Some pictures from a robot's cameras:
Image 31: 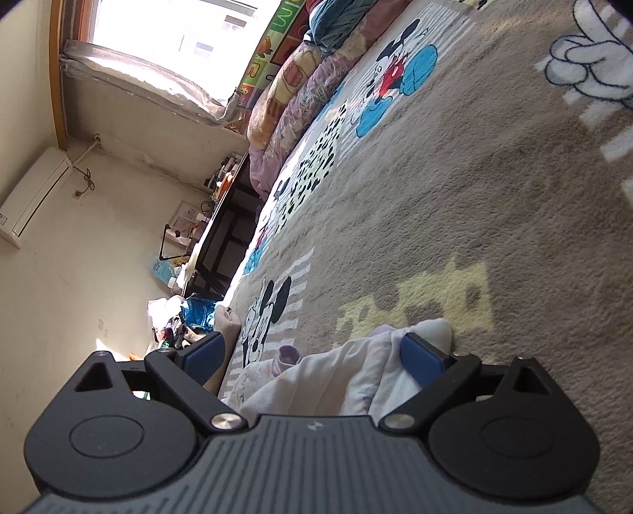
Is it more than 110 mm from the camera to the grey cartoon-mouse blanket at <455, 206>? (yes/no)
Yes
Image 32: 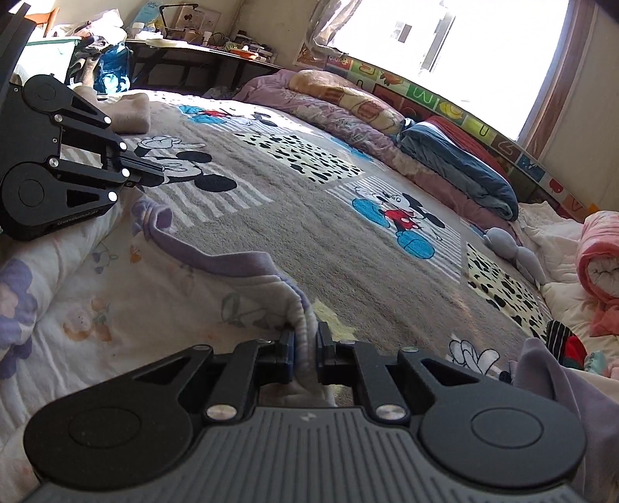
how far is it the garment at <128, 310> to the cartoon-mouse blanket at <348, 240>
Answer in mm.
Approx. 306 mm
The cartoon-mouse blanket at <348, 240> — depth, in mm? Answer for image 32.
Approx. 400 mm
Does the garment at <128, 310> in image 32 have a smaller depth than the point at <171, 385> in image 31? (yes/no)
No
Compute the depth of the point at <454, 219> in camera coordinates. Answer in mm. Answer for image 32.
Approx. 816 mm
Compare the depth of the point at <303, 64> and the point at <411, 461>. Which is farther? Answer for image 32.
The point at <303, 64>
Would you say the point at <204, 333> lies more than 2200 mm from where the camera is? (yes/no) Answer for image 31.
No
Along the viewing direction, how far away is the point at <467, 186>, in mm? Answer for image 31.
Approx. 157 mm
